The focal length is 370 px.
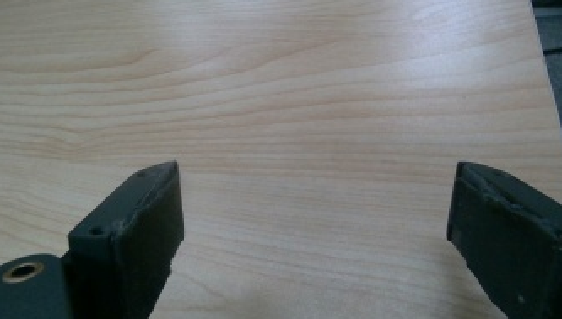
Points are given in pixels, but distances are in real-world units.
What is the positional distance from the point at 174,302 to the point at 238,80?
0.11 metres

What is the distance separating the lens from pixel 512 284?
7.0cm

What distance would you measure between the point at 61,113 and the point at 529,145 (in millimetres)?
221

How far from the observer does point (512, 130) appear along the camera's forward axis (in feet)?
0.43

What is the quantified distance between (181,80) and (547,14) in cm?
141.0

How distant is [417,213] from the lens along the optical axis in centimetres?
11.9

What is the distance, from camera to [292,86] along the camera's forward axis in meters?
0.17

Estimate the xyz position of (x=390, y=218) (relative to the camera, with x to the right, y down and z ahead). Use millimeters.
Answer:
(36, 20, 120)

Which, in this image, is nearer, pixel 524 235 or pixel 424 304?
pixel 524 235

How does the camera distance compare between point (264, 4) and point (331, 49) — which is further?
point (264, 4)

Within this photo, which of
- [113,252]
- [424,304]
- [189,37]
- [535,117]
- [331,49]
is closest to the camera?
[113,252]

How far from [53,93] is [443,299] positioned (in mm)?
228

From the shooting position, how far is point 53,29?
275mm

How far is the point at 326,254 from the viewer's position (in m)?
0.12

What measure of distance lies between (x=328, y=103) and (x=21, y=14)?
29.8 centimetres

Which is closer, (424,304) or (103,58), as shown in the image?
(424,304)

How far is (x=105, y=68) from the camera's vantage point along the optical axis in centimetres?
22.2

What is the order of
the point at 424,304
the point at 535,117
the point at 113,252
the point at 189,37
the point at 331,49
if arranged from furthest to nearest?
the point at 189,37
the point at 331,49
the point at 535,117
the point at 424,304
the point at 113,252

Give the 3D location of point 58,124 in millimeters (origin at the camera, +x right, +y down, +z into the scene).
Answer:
(-119, -19, 197)

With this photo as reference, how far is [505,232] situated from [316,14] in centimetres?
16.6

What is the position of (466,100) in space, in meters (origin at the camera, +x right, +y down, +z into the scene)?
(0.073, -0.023, 0.144)

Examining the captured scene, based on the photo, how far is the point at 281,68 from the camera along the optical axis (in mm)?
182

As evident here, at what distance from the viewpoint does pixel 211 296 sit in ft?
0.39
